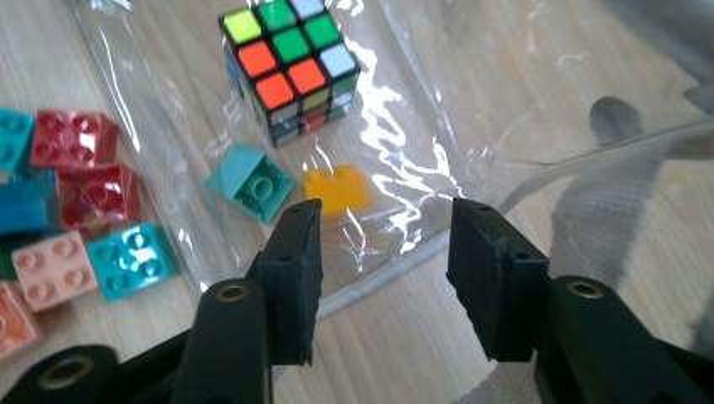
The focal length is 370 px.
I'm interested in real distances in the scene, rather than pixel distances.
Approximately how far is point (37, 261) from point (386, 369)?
0.636 ft

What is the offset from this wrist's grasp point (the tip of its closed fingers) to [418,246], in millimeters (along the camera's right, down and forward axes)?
(32, 20, 125)

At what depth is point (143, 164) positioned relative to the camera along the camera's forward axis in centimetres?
21.6

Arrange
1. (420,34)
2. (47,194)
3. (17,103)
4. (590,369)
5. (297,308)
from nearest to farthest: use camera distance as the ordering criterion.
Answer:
(590,369), (297,308), (47,194), (17,103), (420,34)

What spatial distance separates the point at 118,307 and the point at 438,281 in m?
0.189

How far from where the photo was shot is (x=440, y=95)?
0.261 m

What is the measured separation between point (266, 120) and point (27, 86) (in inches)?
5.85

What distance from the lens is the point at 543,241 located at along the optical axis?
257 millimetres

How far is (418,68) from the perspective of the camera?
0.857 feet

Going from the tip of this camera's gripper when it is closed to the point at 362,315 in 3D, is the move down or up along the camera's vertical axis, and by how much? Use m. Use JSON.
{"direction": "down", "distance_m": 0.061}

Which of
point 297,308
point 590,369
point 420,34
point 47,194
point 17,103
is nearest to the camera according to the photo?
point 590,369

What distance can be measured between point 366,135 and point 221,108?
3.71 inches

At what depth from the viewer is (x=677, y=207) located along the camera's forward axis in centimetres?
28.5

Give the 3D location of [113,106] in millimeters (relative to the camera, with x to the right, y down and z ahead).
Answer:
(-145, -58, 218)

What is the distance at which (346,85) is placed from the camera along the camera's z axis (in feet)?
0.641

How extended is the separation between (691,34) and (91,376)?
0.458m

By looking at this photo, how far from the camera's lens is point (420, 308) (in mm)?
232

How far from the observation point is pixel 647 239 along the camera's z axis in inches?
10.79

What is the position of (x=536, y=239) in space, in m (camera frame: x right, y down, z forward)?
(0.127, 0.026, 0.256)

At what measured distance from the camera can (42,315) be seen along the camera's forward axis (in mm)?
194

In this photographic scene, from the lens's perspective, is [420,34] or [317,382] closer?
[317,382]

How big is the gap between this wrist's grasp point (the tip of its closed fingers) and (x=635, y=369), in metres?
0.071

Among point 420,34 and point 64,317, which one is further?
point 420,34

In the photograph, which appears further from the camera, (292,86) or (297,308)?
(292,86)

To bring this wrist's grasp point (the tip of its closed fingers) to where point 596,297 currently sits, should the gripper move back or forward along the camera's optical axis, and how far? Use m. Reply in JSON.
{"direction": "back", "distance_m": 0.048}

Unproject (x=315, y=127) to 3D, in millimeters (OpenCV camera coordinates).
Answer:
(-25, -48, 232)
